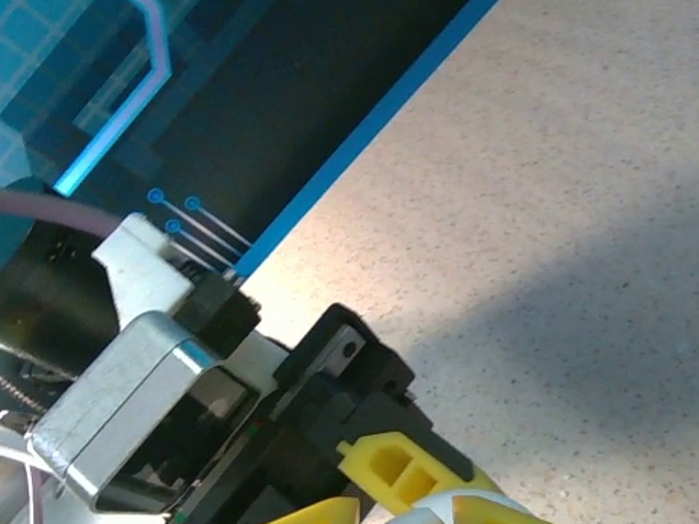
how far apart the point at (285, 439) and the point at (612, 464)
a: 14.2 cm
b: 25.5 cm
b
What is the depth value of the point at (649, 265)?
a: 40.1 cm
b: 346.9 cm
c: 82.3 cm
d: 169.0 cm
a
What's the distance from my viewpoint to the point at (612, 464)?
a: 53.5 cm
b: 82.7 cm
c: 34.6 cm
c
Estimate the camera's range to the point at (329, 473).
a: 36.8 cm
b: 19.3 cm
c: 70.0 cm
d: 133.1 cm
b
